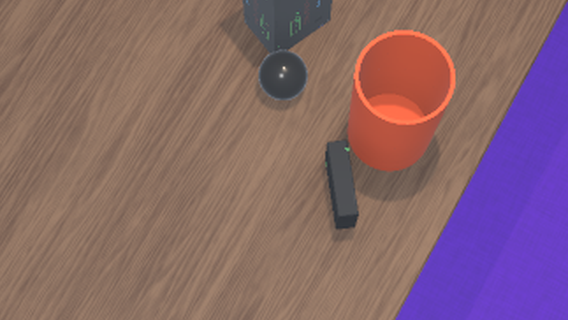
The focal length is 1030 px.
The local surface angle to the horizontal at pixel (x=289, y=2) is 90°.
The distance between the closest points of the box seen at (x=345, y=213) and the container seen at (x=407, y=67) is 0.008 m.
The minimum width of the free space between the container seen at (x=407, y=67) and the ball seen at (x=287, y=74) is 0.044 m.
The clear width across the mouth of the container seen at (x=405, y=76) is 0.070 m.
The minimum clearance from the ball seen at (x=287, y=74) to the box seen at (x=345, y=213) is 0.056 m.
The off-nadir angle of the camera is 19°.
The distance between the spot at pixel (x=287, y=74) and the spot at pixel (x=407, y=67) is 0.101 m.
